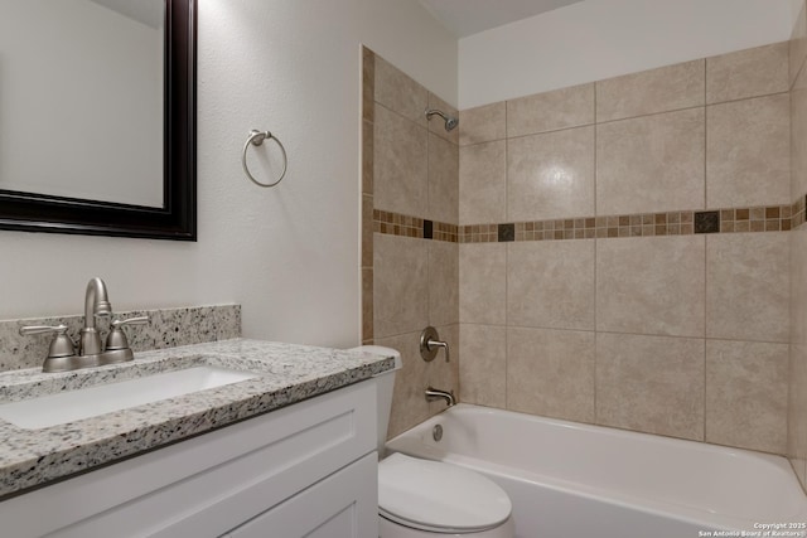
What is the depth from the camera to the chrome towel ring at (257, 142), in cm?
139.2
